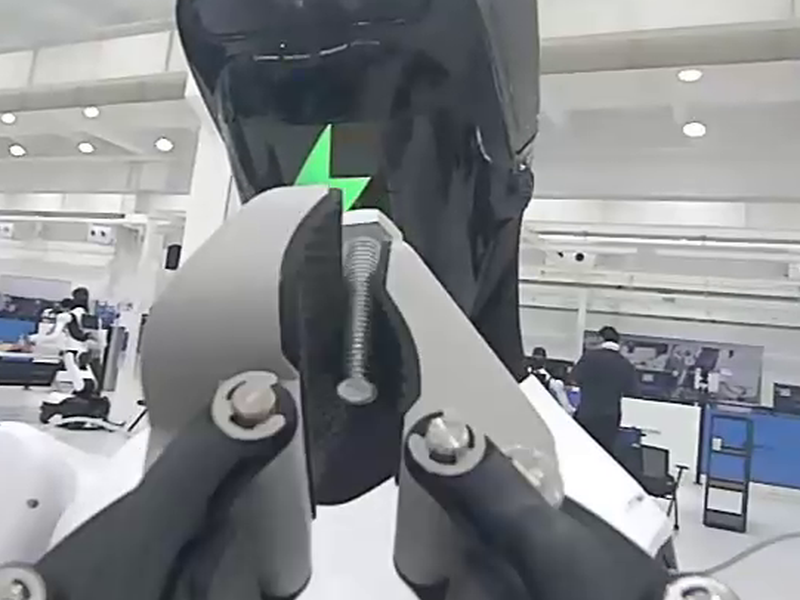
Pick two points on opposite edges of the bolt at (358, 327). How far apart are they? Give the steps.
Actual span ~ 3.0 cm
Edges: (356, 405), (362, 237)
Span in pixels = sqrt((362 - 356)**2 + (405 - 237)**2) = 168 px
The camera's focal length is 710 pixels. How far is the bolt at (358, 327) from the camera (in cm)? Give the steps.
Depth = focal length * actual span / span in pixels = 710 * 3.0 / 168 = 12.7 cm
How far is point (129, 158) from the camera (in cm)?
726.9
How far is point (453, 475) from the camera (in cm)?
8.4
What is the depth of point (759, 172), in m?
6.903
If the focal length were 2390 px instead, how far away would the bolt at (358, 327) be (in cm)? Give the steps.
Depth = focal length * actual span / span in pixels = 2390 * 3.0 / 168 = 42.7 cm
